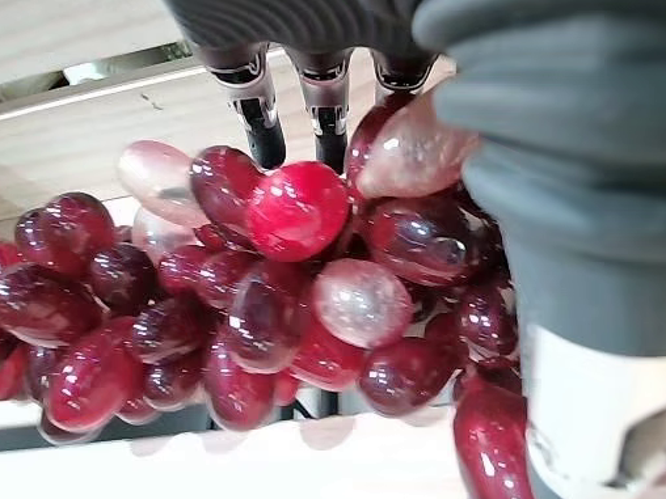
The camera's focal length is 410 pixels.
Depth reading at the surface at <615, 278>? In mm, please. Answer: approx. 50 millimetres
Where along the depth axis is the surface at <649, 423>, counting from the camera? In mm, please. Answer: approx. 57 millimetres
Distance of the surface at <127, 358> from the lens? In mm, please. Answer: approx. 126 millimetres
What depth would a depth sensor at the camera report for the surface at <526, 110>? In mm, please. Answer: approx. 48 millimetres
The surface at <509, 169> is how far from the surface at <595, 392>? In mm, please. Answer: approx. 35 millimetres
